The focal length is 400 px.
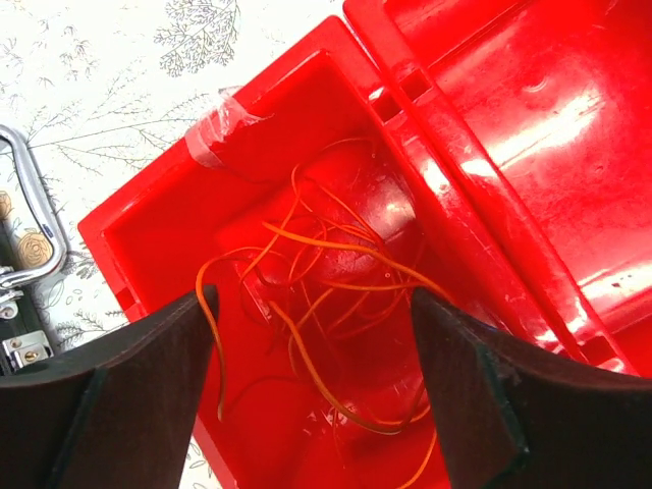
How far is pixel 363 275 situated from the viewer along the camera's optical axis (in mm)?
196

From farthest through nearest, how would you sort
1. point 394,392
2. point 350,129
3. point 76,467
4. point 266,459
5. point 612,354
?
point 394,392 > point 350,129 > point 266,459 > point 612,354 > point 76,467

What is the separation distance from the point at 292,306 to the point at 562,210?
133 millimetres

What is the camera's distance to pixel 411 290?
190 millimetres

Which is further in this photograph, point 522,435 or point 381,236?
point 381,236

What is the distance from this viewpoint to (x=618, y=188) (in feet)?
0.556

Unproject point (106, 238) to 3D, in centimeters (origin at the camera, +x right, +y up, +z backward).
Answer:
(-7.7, 0.3, -14.4)

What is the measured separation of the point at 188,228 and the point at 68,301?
129 millimetres

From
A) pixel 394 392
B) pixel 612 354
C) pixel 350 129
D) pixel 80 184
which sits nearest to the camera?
pixel 612 354

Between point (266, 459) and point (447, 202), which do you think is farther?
point (266, 459)

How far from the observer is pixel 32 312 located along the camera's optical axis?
0.243m

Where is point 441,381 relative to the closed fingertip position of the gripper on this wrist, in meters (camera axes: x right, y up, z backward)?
(0.037, -0.021, 0.034)

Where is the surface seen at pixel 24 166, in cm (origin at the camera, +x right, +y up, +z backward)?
(-18.0, 5.0, -24.3)

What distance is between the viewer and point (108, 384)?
2.88 inches

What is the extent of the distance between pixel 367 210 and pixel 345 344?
68 mm

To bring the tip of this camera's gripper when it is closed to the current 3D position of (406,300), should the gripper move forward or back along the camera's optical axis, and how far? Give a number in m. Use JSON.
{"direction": "forward", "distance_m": 0.042}

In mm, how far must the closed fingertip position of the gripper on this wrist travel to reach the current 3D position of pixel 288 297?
58

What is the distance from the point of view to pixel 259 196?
18.8 cm

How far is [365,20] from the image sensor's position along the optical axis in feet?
0.382

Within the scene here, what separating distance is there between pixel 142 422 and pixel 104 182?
0.626 feet

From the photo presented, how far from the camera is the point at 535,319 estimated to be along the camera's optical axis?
0.109 m

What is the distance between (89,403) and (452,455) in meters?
0.090

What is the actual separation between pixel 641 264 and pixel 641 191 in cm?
3.1

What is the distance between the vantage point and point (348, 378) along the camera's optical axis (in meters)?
0.201

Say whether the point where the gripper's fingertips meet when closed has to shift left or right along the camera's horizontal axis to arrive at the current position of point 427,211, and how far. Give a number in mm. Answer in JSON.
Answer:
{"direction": "right", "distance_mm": 36}

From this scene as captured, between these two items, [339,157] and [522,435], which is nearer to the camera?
[522,435]

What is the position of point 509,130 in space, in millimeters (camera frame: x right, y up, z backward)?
(86, 53, -179)
